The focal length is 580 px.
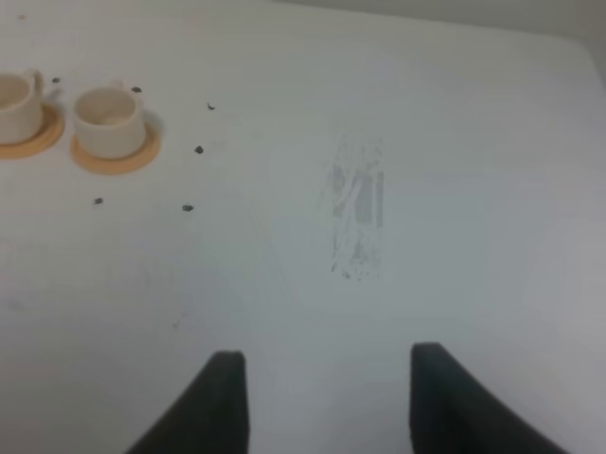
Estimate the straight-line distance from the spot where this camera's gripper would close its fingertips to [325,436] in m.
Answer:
0.256

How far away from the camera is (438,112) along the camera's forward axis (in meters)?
0.583

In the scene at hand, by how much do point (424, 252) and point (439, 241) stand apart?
0.018 meters

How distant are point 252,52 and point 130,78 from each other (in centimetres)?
13.2

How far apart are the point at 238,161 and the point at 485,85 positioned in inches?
11.35

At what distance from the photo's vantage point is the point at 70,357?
14.94 inches

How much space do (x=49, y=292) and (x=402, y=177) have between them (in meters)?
0.302

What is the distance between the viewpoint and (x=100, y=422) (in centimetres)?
35.3

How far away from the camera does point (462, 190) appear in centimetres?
51.1

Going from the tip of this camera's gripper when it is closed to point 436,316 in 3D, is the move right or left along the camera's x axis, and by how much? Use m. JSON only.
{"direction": "right", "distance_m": 0.093}

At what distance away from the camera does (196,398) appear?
96 millimetres

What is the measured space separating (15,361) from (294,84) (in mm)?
365

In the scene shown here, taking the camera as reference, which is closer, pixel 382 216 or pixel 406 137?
pixel 382 216

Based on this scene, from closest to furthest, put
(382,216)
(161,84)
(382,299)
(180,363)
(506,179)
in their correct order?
(180,363) → (382,299) → (382,216) → (506,179) → (161,84)

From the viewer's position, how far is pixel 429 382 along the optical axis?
10.1 centimetres

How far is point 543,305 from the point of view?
436 millimetres

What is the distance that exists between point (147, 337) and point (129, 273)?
5.7 centimetres

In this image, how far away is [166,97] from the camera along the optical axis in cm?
56.3

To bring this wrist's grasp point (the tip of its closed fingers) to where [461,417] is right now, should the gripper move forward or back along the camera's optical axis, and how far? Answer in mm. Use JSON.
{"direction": "back", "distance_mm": 33}

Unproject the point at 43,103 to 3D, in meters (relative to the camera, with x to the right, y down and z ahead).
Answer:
(-0.240, -0.114, 0.534)

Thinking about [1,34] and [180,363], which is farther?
[1,34]

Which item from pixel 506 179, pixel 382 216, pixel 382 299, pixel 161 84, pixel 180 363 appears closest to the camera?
pixel 180 363

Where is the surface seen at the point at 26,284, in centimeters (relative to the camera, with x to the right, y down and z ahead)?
(-19.8, 4.0, 41.3)

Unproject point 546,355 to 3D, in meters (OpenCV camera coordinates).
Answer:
(0.169, 0.089, 0.408)

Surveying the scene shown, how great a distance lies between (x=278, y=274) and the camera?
435 mm

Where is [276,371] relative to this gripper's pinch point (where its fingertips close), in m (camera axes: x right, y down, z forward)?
(-0.021, 0.065, 0.262)

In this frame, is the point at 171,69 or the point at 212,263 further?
the point at 171,69
